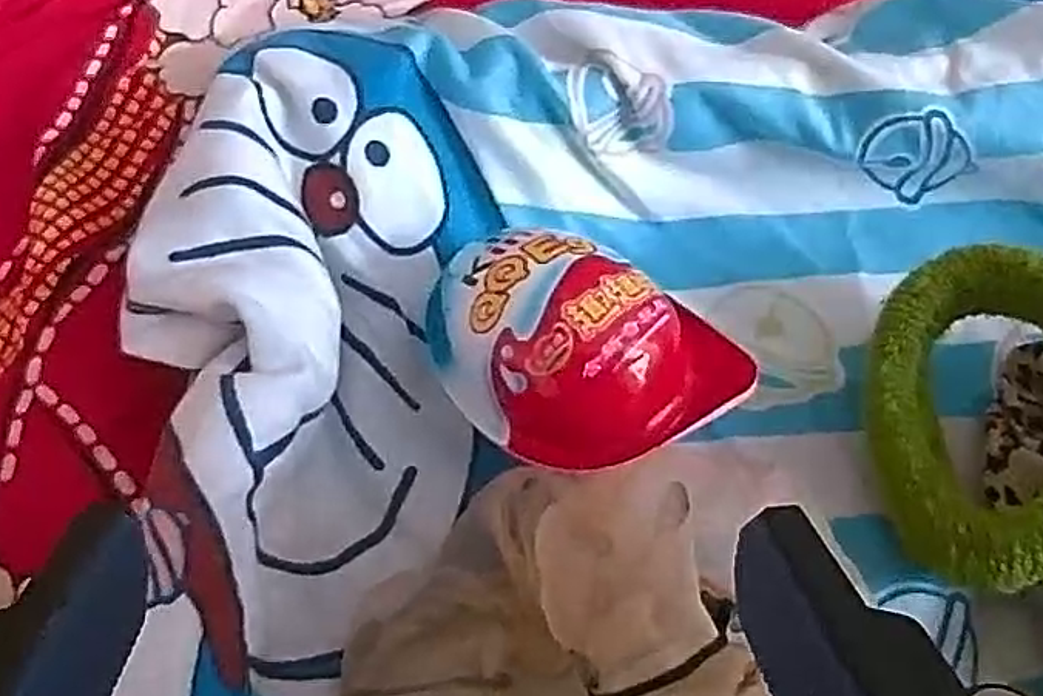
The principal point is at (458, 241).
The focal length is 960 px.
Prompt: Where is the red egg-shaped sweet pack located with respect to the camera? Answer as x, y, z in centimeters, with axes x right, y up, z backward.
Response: (2.6, -1.8, -18.1)

